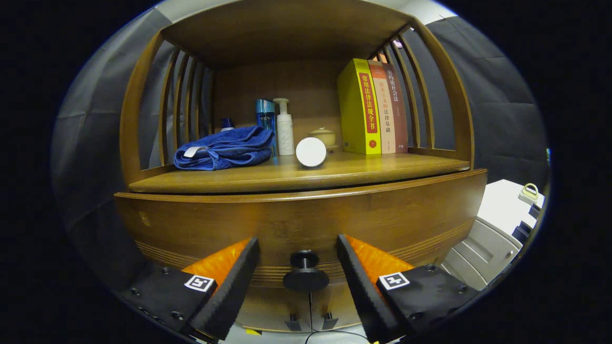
the spot at (x=193, y=154) distance to camera - 10.6 inches
measured depth of the spot at (x=246, y=110) - 20.7 inches
folded blue towel visible - yes
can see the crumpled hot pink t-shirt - no
white pump bottle (x, y) - (x=284, y=128)
